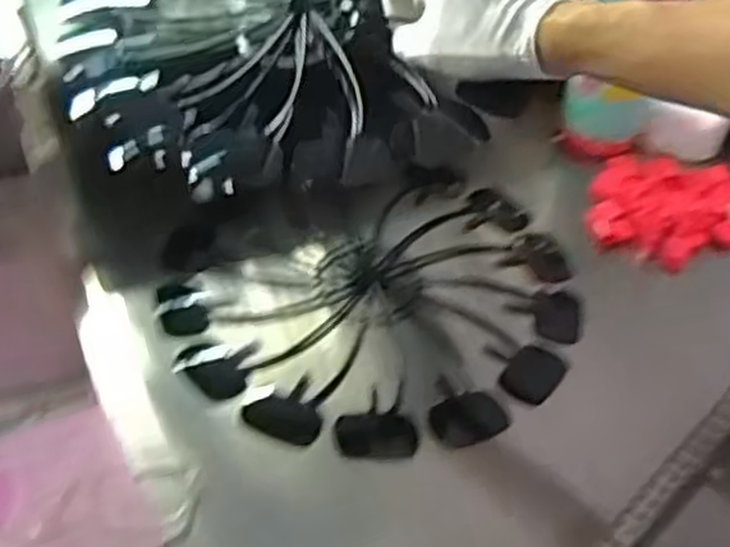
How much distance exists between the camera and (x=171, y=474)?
52.5 centimetres

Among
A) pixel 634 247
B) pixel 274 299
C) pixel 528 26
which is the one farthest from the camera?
pixel 634 247

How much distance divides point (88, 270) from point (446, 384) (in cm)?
30.2

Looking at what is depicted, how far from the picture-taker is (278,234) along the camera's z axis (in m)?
0.69

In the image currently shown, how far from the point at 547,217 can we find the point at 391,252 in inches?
6.77

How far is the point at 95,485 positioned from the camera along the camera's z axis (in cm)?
50.9

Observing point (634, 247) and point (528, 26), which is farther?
point (634, 247)

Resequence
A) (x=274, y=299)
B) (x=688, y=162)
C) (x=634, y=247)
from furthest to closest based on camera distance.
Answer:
(x=688, y=162), (x=634, y=247), (x=274, y=299)

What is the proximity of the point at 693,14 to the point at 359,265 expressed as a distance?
30.8cm

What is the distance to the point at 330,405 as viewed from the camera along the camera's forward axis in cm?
57.6

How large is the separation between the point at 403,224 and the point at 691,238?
23.8 cm

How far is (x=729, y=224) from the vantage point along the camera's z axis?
0.72 meters

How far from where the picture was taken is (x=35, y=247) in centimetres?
64.6

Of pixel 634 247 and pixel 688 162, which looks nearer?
pixel 634 247

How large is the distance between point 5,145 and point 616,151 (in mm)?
577

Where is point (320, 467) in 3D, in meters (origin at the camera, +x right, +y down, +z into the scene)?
(-0.033, 0.141, 0.581)

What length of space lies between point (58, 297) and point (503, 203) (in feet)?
1.36

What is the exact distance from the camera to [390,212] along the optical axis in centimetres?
72.2

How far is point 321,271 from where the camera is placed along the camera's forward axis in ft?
2.20

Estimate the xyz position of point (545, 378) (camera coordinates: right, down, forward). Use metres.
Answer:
(0.132, 0.080, 0.615)

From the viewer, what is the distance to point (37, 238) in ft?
2.13

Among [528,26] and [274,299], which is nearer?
[528,26]

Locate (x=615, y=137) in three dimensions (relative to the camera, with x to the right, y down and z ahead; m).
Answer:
(0.234, -0.125, 0.810)
